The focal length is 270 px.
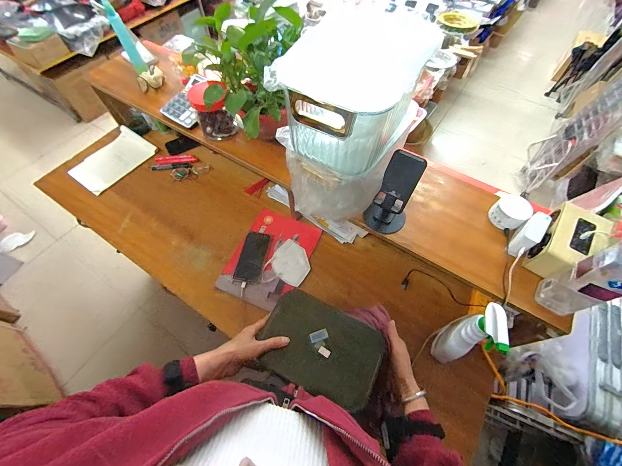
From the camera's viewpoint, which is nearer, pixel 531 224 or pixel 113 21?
pixel 531 224

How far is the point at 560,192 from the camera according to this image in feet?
6.450

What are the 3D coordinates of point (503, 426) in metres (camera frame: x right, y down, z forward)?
(0.795, 0.801, 1.128)

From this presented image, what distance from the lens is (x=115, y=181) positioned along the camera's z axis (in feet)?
3.161

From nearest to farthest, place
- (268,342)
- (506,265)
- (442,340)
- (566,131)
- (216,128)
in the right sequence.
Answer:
(268,342)
(506,265)
(442,340)
(216,128)
(566,131)

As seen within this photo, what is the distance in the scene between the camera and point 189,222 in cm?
88.4

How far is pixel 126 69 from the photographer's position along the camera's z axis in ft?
3.122

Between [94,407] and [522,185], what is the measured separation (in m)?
2.457

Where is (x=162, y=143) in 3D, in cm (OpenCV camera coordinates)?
(-57.2, -34.4, 105.3)

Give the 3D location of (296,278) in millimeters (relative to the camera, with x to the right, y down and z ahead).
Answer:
(-41, 125, 755)

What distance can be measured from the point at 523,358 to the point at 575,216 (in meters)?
0.555

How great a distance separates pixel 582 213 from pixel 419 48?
1.647 m

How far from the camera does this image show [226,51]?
0.588 metres

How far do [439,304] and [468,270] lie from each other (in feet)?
0.593

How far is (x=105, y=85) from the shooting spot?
0.929 metres

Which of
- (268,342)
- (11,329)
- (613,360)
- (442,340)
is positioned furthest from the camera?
(11,329)

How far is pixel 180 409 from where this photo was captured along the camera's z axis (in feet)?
0.878

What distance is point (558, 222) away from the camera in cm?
54.0

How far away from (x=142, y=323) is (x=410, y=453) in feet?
5.192

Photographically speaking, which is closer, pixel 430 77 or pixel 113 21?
pixel 113 21

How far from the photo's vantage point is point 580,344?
893mm

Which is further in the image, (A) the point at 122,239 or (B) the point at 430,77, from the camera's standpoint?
(B) the point at 430,77

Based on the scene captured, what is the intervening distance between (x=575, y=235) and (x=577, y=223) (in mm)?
27
